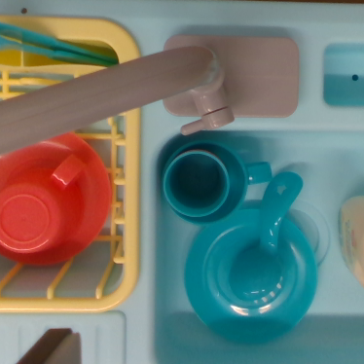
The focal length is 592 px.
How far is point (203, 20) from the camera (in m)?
0.374
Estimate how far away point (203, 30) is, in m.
0.372
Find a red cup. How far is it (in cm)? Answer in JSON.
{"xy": [37, 199], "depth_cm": 37.9}
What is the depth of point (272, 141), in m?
0.438
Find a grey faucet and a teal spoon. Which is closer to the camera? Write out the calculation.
Grey faucet: at (91, 101), depth ~ 22.9 cm
Teal spoon: at (268, 228), depth ~ 42.1 cm
Comparison: 22.9 < 42.1
Answer: grey faucet
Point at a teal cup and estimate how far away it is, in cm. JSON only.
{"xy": [197, 181], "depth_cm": 42.0}
